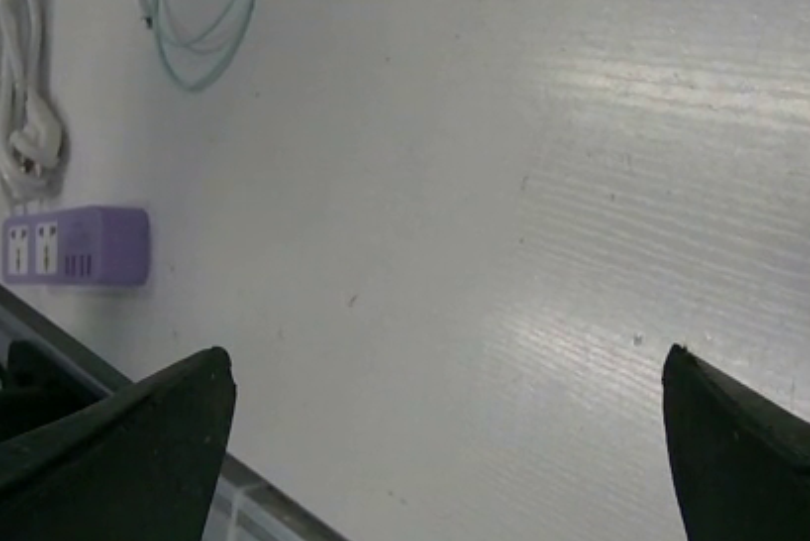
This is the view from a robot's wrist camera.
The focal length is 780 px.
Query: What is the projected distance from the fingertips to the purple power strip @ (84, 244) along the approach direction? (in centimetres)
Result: approximately 23.4 centimetres
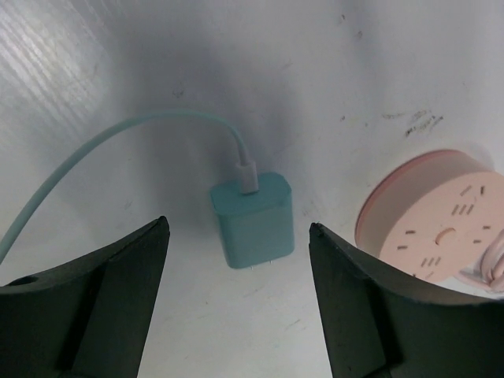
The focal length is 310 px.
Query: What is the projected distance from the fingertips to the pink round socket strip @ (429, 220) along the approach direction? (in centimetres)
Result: approximately 2.7 centimetres
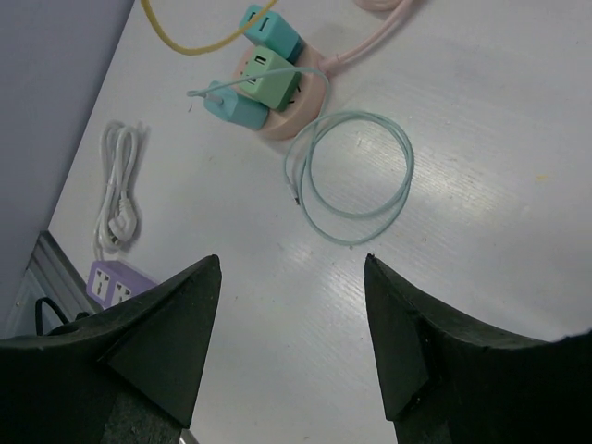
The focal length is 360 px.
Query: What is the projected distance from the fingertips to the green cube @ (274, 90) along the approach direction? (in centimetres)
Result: approximately 20.6 centimetres
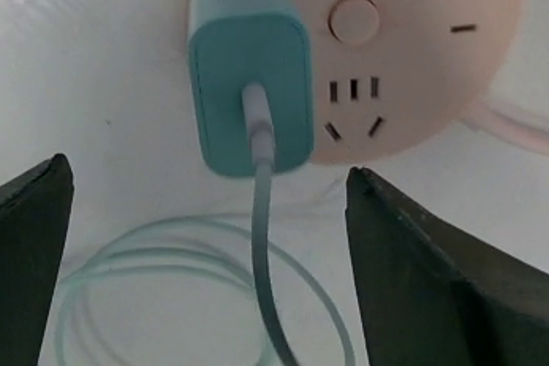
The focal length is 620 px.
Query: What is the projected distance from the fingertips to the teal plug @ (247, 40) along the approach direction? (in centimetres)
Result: approximately 1.5 centimetres
